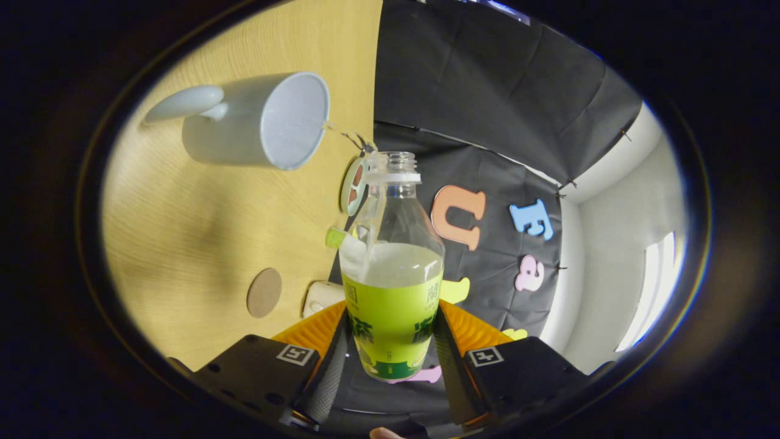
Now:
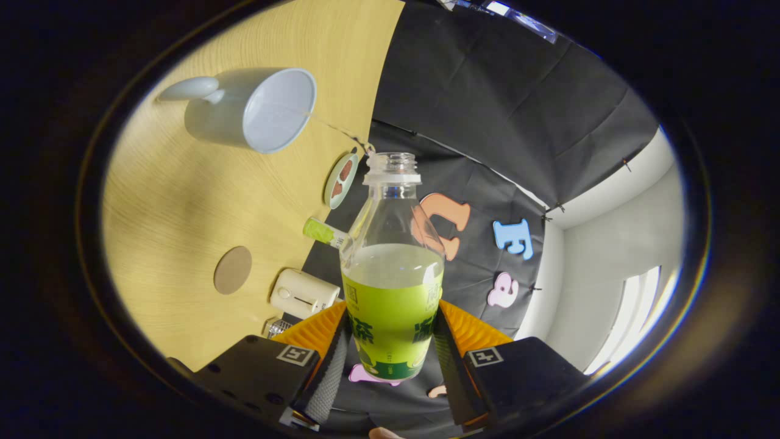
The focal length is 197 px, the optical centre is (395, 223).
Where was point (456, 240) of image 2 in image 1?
[476, 229]
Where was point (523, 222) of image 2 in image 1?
[538, 202]
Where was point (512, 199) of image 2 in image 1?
[524, 180]
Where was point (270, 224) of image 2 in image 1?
[294, 240]
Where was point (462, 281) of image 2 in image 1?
[487, 269]
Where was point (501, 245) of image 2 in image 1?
[520, 228]
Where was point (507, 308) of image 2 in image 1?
[536, 291]
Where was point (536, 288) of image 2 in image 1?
[561, 267]
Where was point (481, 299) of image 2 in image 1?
[509, 285]
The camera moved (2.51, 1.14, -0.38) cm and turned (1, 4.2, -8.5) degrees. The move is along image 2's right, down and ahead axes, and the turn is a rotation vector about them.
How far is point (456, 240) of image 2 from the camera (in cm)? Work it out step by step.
In image 1: (476, 229)
Lens distortion: small
With the camera's turn undone = (476, 229) rotated by (-1, -4.2, 8.5) degrees = (458, 243)
Disparity in y = 243 - 240 = 3 px, too small to triangulate
Depth ≈ 93.3 cm
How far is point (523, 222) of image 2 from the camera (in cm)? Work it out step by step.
In image 1: (538, 202)
Lens distortion: too large to triangulate
Depth ≈ 109.4 cm
